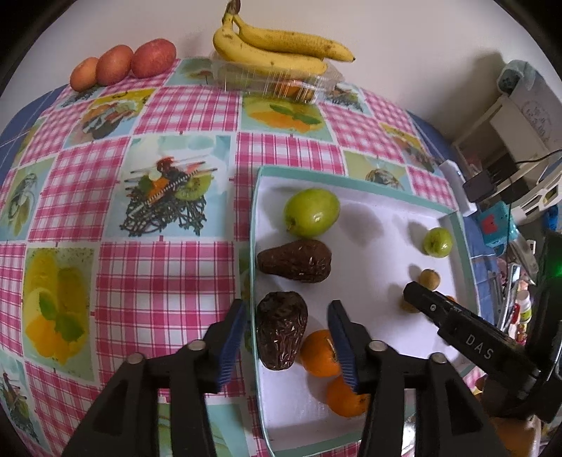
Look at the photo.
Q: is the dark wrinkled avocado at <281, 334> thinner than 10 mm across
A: No
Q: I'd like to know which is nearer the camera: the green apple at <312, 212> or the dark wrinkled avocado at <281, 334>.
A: dark wrinkled avocado
